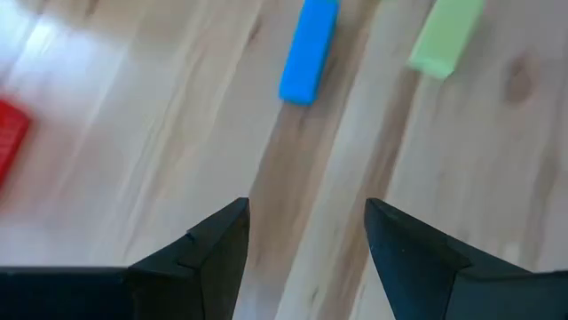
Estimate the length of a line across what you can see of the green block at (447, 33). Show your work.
Actual size ≈ 3.0 cm
Opposite edges: (425, 22), (466, 42)
Apparent size = √((466 - 425)² + (42 - 22)²) = 46 px
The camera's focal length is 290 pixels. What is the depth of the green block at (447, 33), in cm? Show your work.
Distance from the camera = focal length · actual size / apparent size = 290 · 3.0 / 46 = 18.9 cm
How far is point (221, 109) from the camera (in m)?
0.215
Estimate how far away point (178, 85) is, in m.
0.221
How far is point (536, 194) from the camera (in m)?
0.187
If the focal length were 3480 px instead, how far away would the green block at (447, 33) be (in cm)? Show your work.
Distance from the camera = focal length · actual size / apparent size = 3480 · 3.0 / 46 = 227.0 cm
